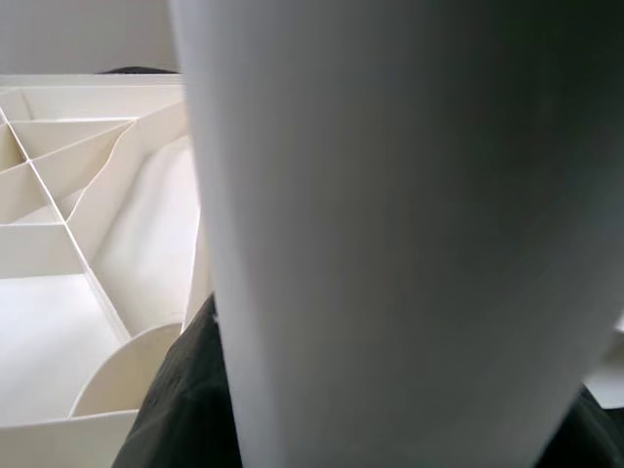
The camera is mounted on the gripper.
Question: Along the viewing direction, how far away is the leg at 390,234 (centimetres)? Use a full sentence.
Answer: The leg at 390,234 is at a depth of 5.0 centimetres.

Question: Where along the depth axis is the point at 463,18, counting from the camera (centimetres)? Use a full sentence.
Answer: The distance between the lens and the point at 463,18 is 4.1 centimetres.

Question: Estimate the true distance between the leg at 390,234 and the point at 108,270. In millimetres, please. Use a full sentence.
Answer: As the crow flies, the leg at 390,234 to the point at 108,270 is 300 millimetres.

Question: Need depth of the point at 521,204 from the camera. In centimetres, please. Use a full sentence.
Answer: The point at 521,204 appears at a camera distance of 4.8 centimetres.

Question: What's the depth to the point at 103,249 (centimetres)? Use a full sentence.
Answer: In camera coordinates, the point at 103,249 has a depth of 31.5 centimetres.

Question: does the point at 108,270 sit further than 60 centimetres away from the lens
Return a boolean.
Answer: false

